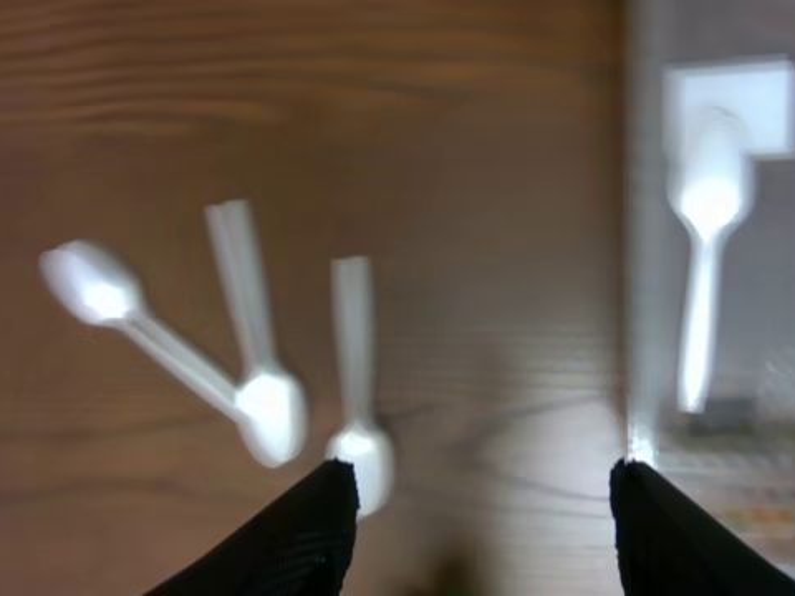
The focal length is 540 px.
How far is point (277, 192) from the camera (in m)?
0.32
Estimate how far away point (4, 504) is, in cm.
40.4
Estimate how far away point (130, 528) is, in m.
0.40
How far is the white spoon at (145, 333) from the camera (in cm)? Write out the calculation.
Physical span ≈ 16.5 cm
Endpoints: (53, 250), (243, 422)
Apparent span = √((243 - 53)² + (422 - 250)²) = 256 px
Distance from the camera = focal length · physical span / apparent span = 540 · 16.5 / 256 = 34.8 cm
